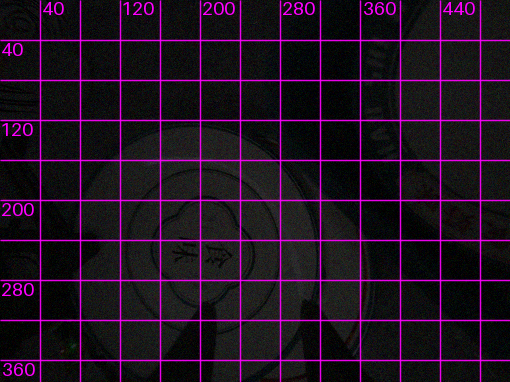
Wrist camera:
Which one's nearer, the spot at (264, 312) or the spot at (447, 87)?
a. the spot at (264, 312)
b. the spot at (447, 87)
b.
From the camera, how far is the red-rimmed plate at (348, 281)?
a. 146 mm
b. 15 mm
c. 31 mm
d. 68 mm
a.
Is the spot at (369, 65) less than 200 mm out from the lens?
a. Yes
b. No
a.
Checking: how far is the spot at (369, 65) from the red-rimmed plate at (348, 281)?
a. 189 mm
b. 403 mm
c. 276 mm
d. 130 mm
d.
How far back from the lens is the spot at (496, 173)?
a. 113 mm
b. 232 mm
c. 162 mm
a.
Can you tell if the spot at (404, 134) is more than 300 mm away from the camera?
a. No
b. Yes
a.
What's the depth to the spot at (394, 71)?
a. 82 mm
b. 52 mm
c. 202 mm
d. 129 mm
d.
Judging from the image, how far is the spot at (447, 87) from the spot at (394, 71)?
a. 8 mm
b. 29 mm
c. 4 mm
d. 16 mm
b.
